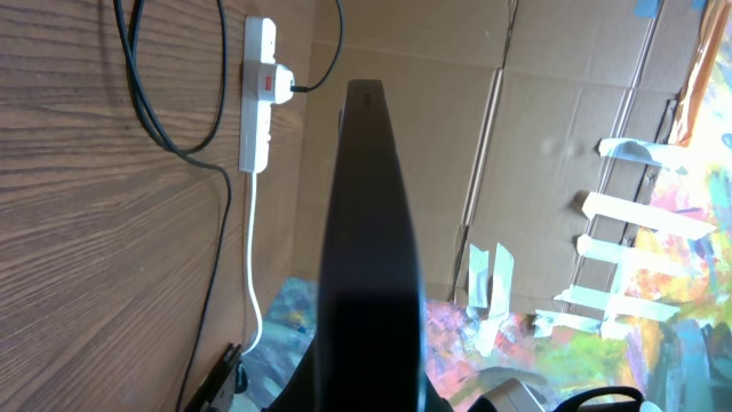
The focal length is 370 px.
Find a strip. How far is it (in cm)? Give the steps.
Location: (631, 212)
Opposite edges: (583, 203), (705, 234)
Span in pixels = sqrt((705 - 583)**2 + (234 - 203)**2) = 126 px
Physical span ~ 31.5 cm
Depth = focal length * physical span / span in pixels = 370 * 31.5 / 126 = 92.5 cm
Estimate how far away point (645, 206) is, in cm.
91.0
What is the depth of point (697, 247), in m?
0.924
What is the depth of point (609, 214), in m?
0.920
